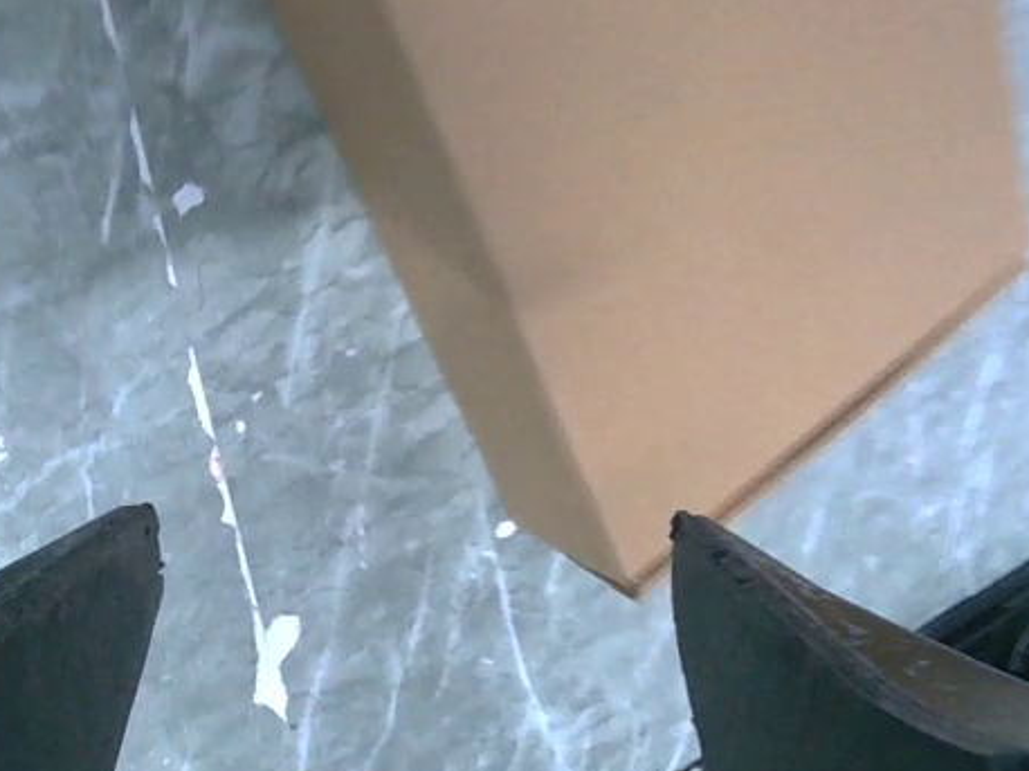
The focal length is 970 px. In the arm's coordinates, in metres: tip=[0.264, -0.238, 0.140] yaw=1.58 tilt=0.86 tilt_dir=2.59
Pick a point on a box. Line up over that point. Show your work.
Box: at (654, 70)
Where the gripper would land: (186, 405)
Gap right in the picture ≈ 0.091 m
Gap up in the picture ≈ 0.081 m
Picture right, in the arm's axes = (cos(yaw), sin(yaw)) = (cos(1.58), sin(1.58)) = (-0.009, 1.000)
Picture up, in the arm's axes = (-sin(yaw), cos(yaw)) = (-1.000, -0.009)
Move = gap right · picture right + gap up · picture up = 0.091 · (-0.009, 1.000) + 0.081 · (-1.000, -0.009) = (-0.082, 0.090) m
Goal = tip + move = (0.264, -0.238) + (-0.082, 0.090) = (0.182, -0.148) m
Length of the move = √((-0.082)² + 0.090²) = 0.122 m
Already lined up (within 0.02 m)? 0.122 ≥ 0.02, so no
